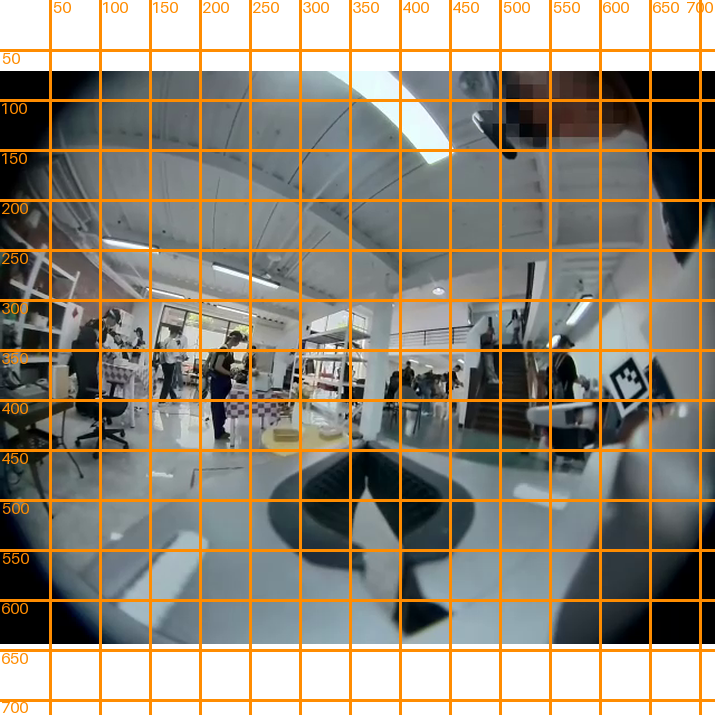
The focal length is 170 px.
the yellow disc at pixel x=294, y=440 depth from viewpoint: 0.9 m
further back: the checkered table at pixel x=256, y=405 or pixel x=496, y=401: pixel x=496, y=401
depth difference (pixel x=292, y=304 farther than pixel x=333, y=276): 1.5 m
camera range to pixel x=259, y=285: 3.3 m
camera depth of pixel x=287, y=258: 2.4 m
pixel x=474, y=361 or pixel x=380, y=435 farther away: pixel x=474, y=361
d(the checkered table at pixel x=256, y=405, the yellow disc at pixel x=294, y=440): 1.5 m
